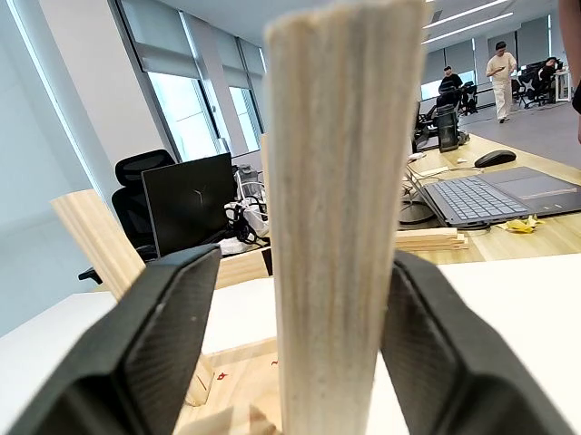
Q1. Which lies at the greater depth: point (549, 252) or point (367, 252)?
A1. Point (549, 252).

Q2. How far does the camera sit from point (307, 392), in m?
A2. 0.084m.

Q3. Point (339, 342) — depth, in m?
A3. 0.077m.

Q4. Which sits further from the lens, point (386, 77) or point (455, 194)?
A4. Point (455, 194).

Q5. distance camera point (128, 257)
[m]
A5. 0.251m.

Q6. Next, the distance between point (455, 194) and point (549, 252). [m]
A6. 0.299m.

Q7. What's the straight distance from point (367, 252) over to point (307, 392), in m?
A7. 0.049m.

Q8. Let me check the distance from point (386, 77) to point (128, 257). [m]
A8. 0.263m.

